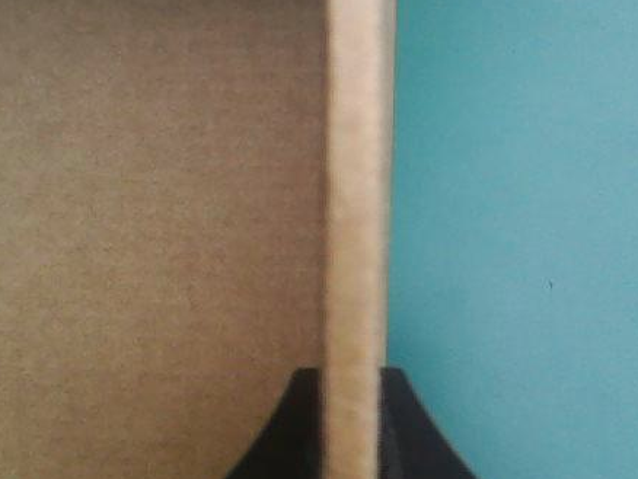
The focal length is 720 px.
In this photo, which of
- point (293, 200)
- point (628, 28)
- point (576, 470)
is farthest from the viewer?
point (628, 28)

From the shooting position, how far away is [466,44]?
440 mm

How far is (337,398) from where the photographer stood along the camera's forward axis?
8.2cm

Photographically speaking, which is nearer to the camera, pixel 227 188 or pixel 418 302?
pixel 227 188

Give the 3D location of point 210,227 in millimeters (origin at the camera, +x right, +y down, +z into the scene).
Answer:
(-25, -3, 169)

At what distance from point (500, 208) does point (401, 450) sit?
0.328 m

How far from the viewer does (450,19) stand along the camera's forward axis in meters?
0.447

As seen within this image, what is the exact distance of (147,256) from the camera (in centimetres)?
17.1

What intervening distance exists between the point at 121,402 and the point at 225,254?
0.145ft

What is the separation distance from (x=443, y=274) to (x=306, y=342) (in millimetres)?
239

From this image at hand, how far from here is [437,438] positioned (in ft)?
0.310

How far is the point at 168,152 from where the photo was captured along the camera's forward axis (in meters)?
0.168

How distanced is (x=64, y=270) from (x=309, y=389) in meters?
0.089

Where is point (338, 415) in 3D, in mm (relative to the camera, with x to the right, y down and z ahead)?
(2, 20, 82)

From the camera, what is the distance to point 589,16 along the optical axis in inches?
17.03

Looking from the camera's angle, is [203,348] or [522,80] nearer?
[203,348]

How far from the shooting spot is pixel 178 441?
0.174m

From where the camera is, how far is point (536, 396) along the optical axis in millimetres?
367

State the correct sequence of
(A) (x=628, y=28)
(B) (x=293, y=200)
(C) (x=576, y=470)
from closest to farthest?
(B) (x=293, y=200) < (C) (x=576, y=470) < (A) (x=628, y=28)

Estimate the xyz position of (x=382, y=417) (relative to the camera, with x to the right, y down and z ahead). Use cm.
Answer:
(0.9, 2.4, 9.8)

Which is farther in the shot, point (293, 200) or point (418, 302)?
point (418, 302)

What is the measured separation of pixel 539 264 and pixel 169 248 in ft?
0.881

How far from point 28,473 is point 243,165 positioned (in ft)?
0.302
